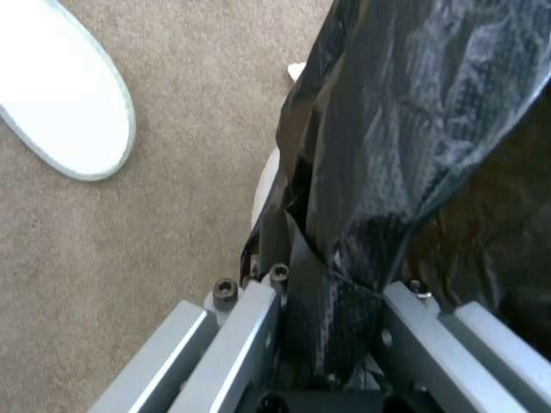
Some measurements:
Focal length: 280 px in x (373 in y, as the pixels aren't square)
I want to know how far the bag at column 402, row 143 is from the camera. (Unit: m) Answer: 0.067 metres
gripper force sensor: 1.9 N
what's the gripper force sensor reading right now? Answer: the gripper force sensor reads 1.9 N.
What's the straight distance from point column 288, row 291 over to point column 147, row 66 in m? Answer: 0.368 metres
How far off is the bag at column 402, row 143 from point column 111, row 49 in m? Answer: 0.400 metres
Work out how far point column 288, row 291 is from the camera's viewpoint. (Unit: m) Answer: 0.095 metres
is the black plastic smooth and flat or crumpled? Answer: it's crumpled and bunched up.
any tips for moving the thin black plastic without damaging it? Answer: grip it gently and lift slowly so the thin plastic doesn't tear.
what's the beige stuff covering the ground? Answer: looks like carpet
